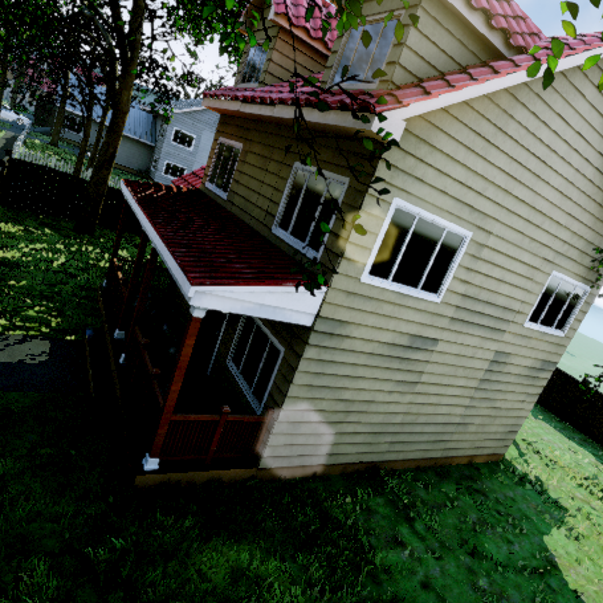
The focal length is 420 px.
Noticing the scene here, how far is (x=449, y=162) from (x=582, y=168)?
3.56 metres

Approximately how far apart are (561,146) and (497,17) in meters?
2.59

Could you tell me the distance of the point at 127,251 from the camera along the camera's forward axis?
17.9 m

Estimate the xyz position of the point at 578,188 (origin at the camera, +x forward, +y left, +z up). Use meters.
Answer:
(8.33, -5.66, 2.28)

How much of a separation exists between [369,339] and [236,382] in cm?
300

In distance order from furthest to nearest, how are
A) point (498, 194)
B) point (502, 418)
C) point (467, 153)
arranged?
point (502, 418)
point (498, 194)
point (467, 153)

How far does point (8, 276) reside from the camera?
40.7 feet

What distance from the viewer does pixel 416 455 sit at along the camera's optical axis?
9540 millimetres

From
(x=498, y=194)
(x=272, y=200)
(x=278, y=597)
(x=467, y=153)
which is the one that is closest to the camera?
(x=278, y=597)

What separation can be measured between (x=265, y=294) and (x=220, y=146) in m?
7.61

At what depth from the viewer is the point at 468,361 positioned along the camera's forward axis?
898 centimetres

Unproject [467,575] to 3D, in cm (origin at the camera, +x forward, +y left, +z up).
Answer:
(696, -292, -482)

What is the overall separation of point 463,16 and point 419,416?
7.21 metres

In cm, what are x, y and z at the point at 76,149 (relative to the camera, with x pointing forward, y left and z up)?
(4553, 2229, 1509)

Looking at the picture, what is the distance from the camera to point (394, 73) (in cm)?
618

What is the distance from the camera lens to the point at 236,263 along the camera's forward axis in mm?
6815

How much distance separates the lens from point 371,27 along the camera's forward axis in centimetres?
695

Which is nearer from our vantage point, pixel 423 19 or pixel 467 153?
pixel 423 19

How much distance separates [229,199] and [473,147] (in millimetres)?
6068

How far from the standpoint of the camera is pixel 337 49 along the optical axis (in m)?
7.62

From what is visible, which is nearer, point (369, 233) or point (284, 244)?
point (369, 233)

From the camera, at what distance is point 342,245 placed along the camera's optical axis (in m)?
6.47

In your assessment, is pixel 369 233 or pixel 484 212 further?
pixel 484 212
